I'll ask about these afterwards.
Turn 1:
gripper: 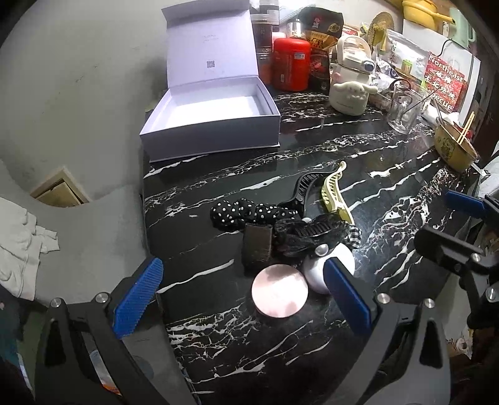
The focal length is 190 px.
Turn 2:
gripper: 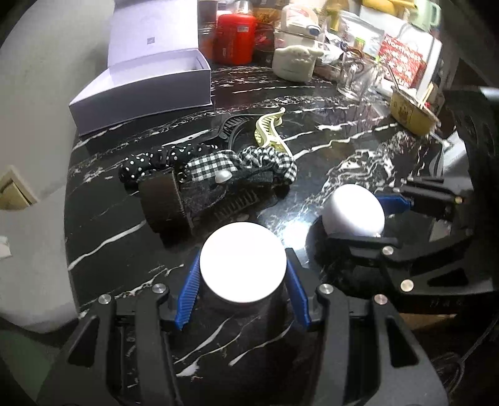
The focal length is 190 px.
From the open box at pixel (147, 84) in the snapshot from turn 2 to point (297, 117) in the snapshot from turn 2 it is 22.0 centimetres.
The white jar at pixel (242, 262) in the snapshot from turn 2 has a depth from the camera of 10.2 centimetres.
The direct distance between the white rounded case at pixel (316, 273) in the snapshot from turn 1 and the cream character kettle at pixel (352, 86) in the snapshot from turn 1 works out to 36.8 centimetres.
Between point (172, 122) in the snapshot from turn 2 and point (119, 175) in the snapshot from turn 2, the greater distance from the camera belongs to point (172, 122) in the snapshot from turn 2.
